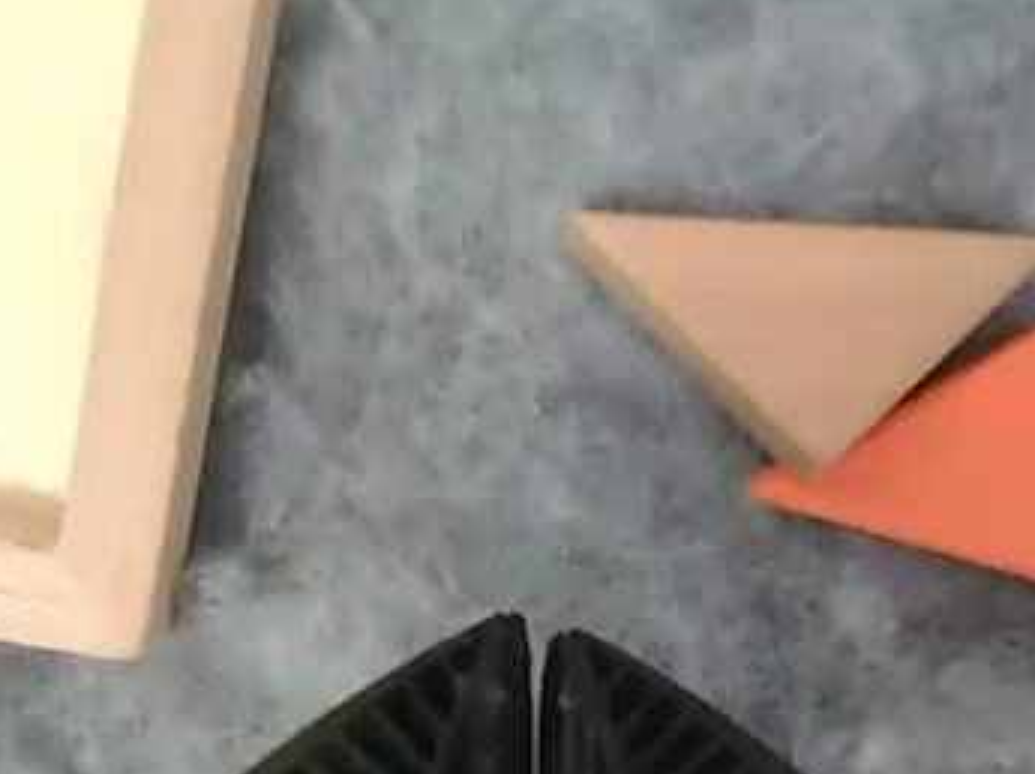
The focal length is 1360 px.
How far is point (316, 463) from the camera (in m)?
0.141
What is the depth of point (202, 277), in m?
0.130
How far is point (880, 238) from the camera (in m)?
0.132
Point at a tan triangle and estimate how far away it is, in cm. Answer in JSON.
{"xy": [808, 328], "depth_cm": 13.0}
